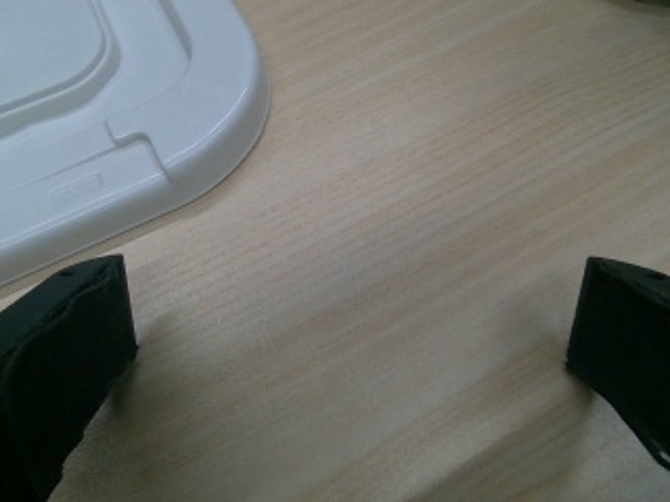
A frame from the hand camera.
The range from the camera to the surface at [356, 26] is 15.0 cm.
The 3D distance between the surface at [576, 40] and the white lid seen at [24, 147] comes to 16.9 cm.
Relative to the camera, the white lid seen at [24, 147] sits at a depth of 11.5 cm.
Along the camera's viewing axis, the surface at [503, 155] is 13.0 cm out.
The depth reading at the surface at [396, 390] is 10.3 cm.
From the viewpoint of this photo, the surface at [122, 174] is 10.8 cm away.
